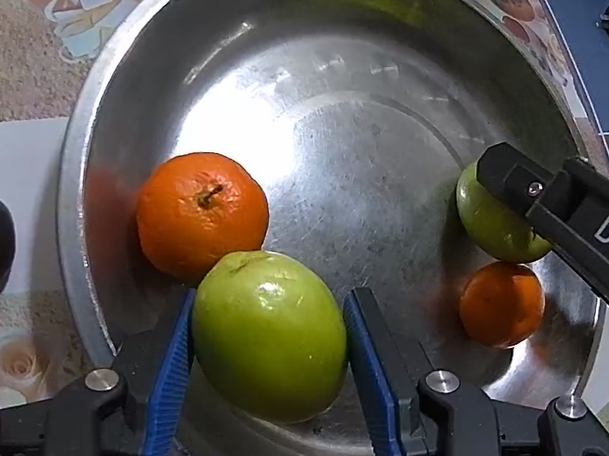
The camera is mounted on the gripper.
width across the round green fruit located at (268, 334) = 3.6 cm
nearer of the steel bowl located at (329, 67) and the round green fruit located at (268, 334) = the round green fruit
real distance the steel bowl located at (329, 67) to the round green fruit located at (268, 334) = 13.1 cm
